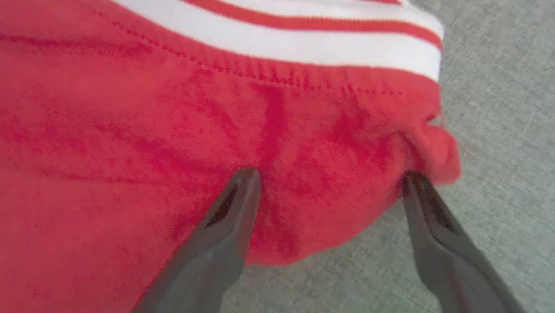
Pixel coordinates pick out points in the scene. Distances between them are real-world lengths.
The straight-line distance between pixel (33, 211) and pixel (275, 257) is 69 mm.
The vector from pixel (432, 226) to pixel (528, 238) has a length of 45 mm.
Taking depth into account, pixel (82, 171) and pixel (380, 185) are 85 mm apart.
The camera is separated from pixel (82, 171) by 110 mm.
